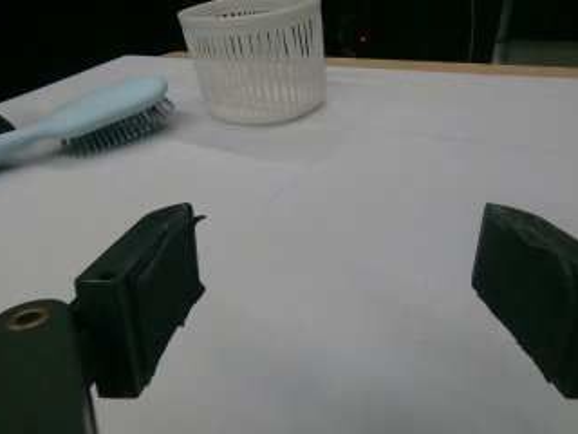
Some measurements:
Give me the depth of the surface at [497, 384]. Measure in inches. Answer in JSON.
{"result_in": 5.7}

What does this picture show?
A light blue hairbrush and a white slotted plastic basket sit on a white tabletop, with two dark gripper fingers in the foreground.

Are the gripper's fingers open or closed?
Open, with a wide gap between them.

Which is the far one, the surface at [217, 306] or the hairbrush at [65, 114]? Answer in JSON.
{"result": "hairbrush at [65, 114]"}

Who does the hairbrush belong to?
The photo can't tell me who owns the hairbrush.

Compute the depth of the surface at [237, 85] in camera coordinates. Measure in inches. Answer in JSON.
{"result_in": 13.4}

